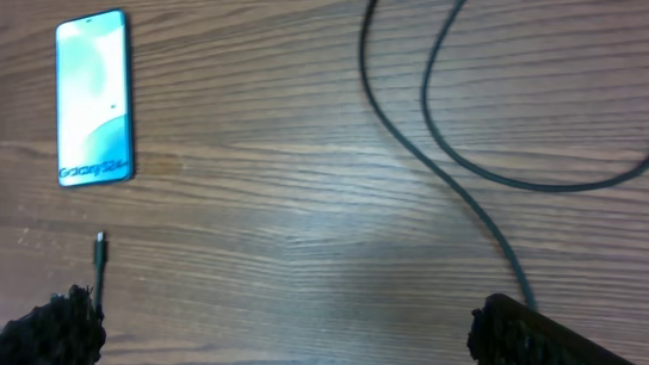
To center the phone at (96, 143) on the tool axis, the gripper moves 18 cm left and 5 cm down.
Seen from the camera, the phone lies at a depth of 34 cm.
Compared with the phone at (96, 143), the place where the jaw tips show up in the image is lower.
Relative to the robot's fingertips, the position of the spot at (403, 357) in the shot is lower.
